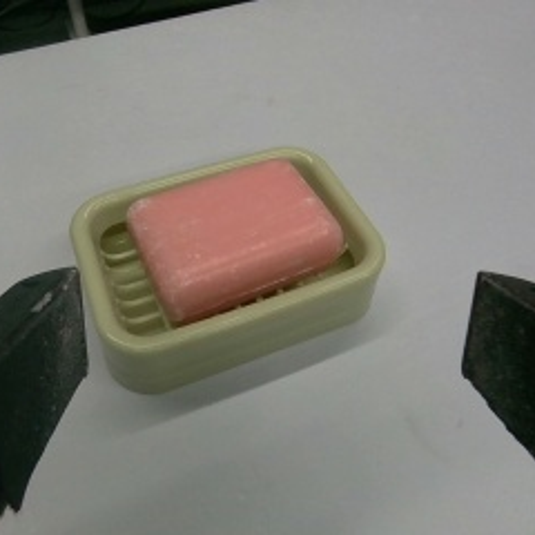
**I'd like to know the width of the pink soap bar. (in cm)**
5.3 centimetres.

